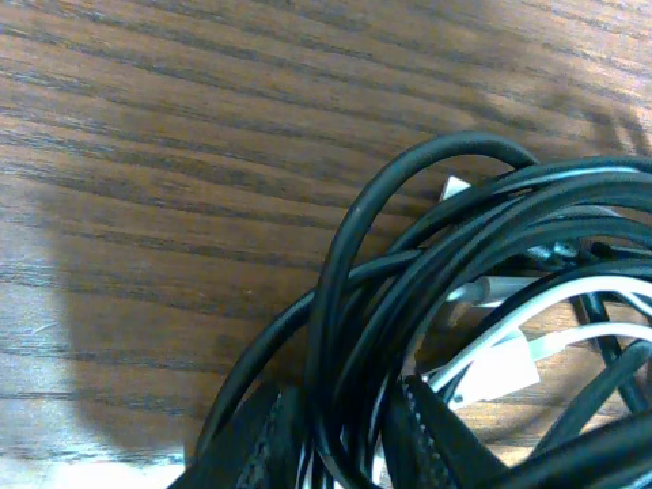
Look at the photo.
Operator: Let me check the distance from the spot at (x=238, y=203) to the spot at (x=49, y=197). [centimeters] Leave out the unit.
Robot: 3.4
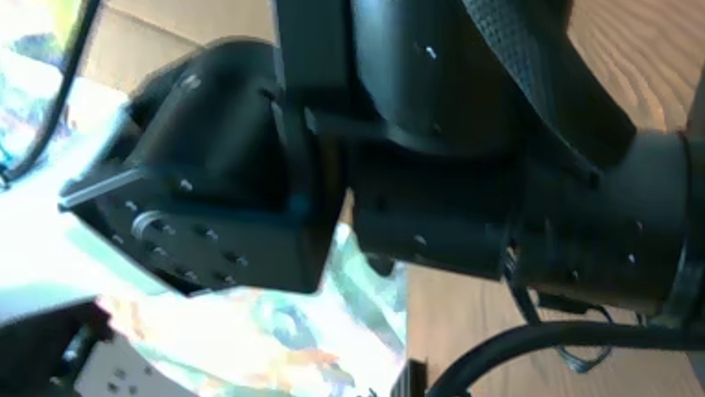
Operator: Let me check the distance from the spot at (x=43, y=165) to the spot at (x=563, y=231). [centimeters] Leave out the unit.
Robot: 17.9
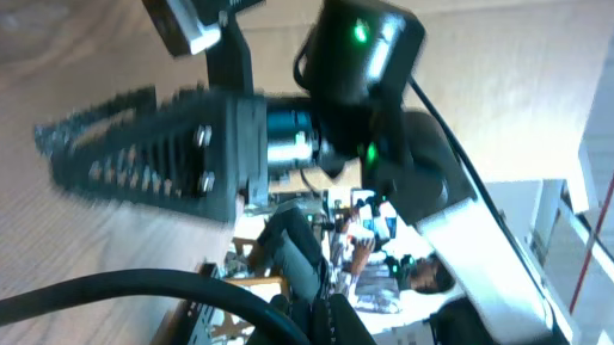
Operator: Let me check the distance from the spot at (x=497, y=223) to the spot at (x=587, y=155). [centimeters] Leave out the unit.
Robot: 369.8
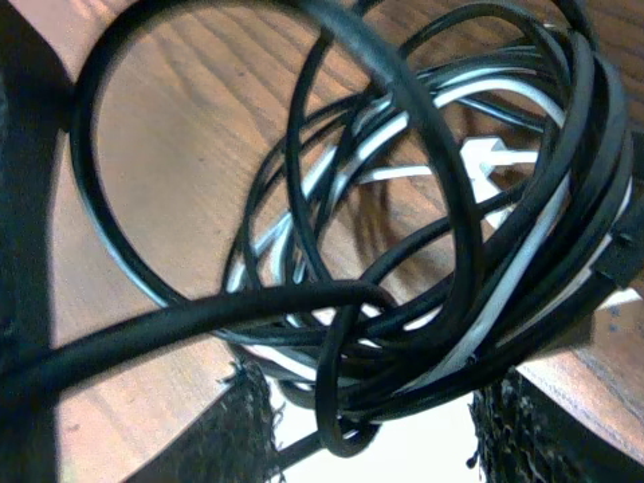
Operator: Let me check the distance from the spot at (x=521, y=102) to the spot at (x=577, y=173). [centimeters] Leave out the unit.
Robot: 6.2
